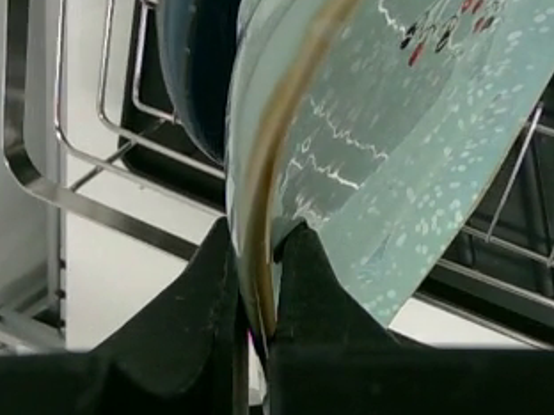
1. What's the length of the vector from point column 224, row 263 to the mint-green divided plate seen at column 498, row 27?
9.3 centimetres
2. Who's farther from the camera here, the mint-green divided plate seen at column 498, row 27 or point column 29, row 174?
point column 29, row 174
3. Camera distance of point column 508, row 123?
19.8 centimetres
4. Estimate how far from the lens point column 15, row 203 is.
62.3 centimetres
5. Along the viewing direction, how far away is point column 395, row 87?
14.0 centimetres
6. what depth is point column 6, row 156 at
32.2 centimetres
